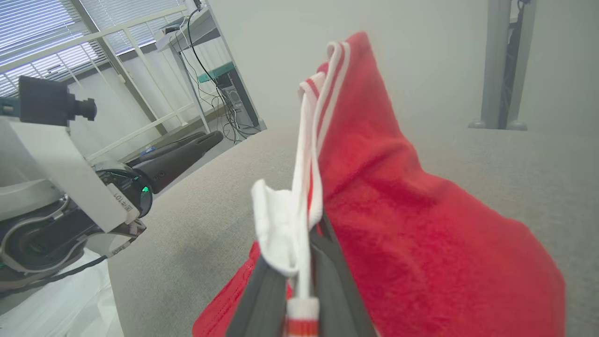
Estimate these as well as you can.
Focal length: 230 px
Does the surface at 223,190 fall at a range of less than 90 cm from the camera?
Yes
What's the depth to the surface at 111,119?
218 cm
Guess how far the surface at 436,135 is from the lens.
35 cm
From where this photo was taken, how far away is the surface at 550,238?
17 cm
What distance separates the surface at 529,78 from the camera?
44 cm
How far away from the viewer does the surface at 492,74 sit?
47 cm
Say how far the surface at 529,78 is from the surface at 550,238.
46 cm
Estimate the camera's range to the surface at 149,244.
36 cm
